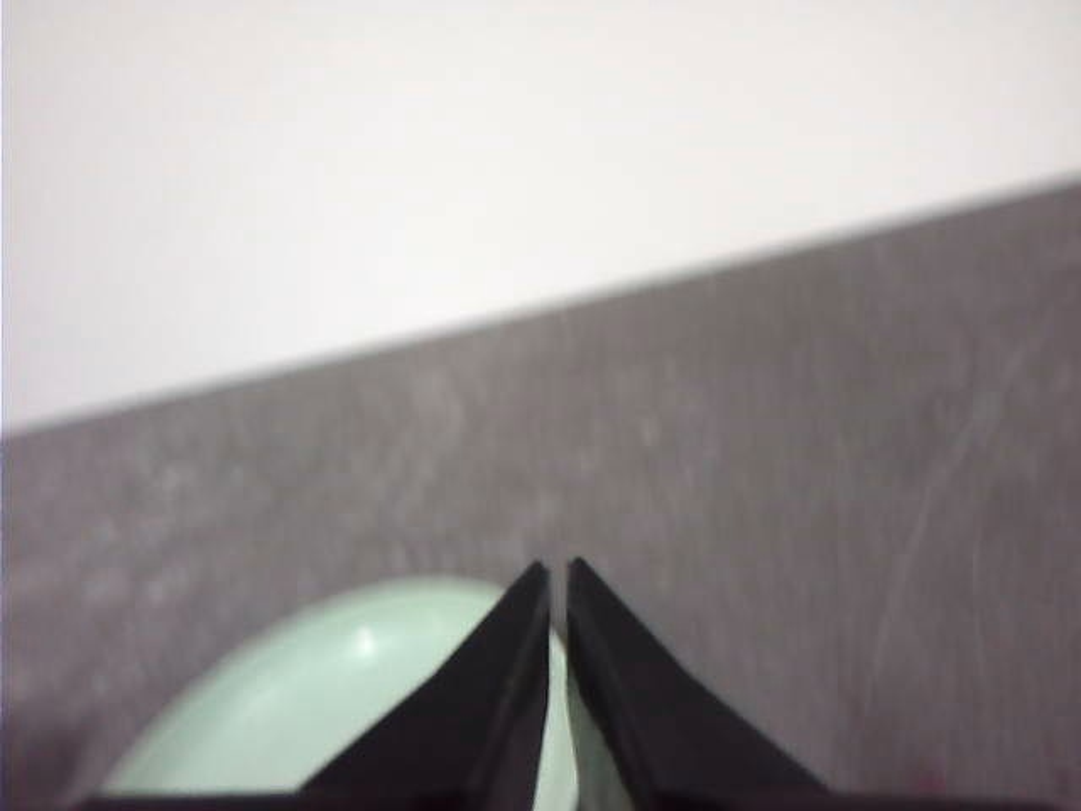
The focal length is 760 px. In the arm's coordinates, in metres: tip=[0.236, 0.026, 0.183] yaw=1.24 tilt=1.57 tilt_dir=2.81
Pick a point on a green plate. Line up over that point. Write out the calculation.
Green plate: at (320, 702)
Spot straight below the gripper: below the picture
Error right in the picture: about -0.158 m
Error up in the picture: about 0.170 m
Picture right, in the arm's axes = (cos(yaw), sin(yaw)) = (cos(1.24), sin(1.24)) = (0.325, 0.946)
Picture up, in the arm's axes = (-sin(yaw), cos(yaw)) = (-0.946, 0.325)
Move = error right * picture right + error up * picture up = -0.158 * (0.325, 0.946) + 0.170 * (-0.946, 0.325) = (-0.212, -0.094) m
New position = tip + move = (0.236, 0.026) + (-0.212, -0.094) = (0.024, -0.068) m
Distance to move = sqrt((-0.212)^2 + (-0.094)^2) = 0.232 m
Lined up already (within 0.02 m)? 0.232 >= 0.02, so no
